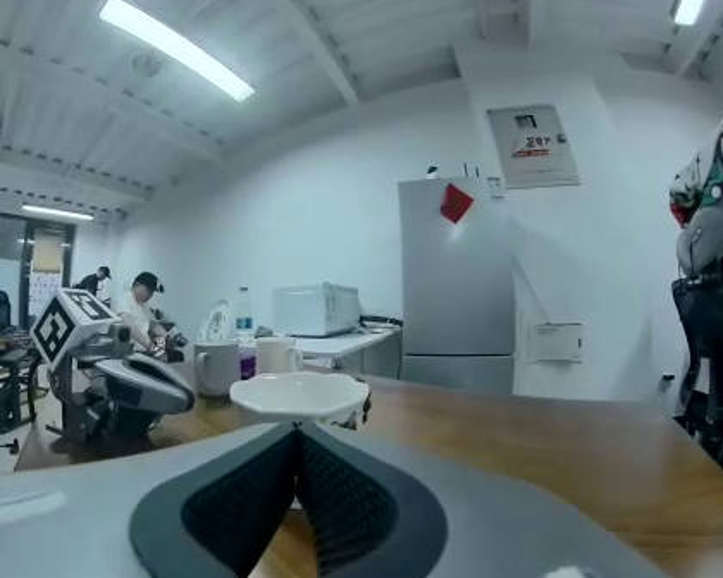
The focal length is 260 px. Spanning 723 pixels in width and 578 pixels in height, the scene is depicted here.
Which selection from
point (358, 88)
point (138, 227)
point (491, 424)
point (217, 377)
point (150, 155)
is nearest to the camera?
point (491, 424)

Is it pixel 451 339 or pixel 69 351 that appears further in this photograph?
pixel 451 339

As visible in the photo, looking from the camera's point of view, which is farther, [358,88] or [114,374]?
[358,88]

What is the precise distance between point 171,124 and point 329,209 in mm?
1903

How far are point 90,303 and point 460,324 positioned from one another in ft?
4.069

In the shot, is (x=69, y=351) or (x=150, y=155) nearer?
(x=69, y=351)

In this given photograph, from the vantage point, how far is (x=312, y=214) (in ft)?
7.043

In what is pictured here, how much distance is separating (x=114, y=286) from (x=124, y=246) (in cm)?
84.6

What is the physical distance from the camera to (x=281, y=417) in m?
0.133

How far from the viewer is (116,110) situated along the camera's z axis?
139.5 cm

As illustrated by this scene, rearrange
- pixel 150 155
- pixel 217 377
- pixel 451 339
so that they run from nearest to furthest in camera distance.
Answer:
pixel 217 377 < pixel 451 339 < pixel 150 155

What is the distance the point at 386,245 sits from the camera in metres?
1.899

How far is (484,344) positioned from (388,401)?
901 millimetres

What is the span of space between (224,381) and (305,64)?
2406 millimetres

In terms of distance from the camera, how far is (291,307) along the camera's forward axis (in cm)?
120.5

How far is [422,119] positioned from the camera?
6.031ft

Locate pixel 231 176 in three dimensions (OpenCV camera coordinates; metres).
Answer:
(-1.407, -1.305, 2.569)

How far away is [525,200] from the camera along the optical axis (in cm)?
143.1

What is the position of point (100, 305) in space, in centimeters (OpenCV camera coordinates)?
(-30.1, 1.6, 20.9)

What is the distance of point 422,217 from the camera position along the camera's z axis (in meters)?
1.233

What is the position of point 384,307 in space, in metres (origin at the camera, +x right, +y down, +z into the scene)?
(0.167, 0.127, 1.878)

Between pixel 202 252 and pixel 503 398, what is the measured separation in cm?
311.7

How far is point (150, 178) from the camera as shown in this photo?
292.2 cm
